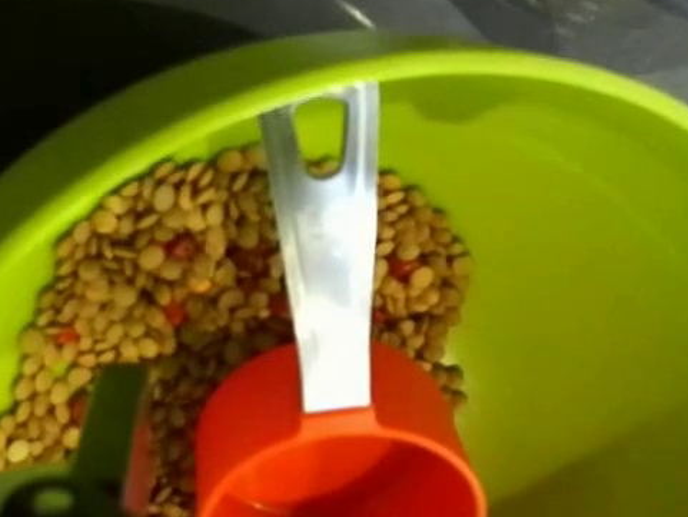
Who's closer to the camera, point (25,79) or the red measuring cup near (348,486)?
point (25,79)
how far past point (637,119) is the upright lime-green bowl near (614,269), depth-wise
6.3cm
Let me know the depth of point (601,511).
26.0cm
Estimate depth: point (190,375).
24.1cm
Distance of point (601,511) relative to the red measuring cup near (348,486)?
6.2cm
